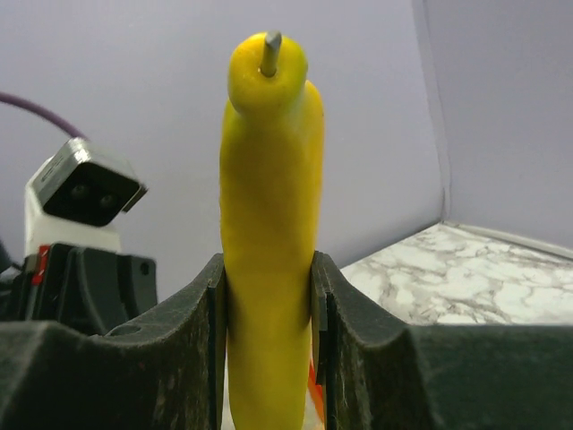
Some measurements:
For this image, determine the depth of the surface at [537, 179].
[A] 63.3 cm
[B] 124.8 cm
[A]

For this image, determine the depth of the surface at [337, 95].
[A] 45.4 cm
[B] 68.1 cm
[B]

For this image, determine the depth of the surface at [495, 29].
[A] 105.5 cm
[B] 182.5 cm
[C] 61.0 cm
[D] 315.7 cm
[C]

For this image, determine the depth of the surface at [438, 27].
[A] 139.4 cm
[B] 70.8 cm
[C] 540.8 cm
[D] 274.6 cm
[B]

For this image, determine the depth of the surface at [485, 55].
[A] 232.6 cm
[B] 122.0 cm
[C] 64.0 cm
[C]

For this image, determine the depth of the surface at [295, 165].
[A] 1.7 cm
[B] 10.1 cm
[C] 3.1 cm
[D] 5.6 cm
[B]

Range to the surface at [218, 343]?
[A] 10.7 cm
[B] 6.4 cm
[A]

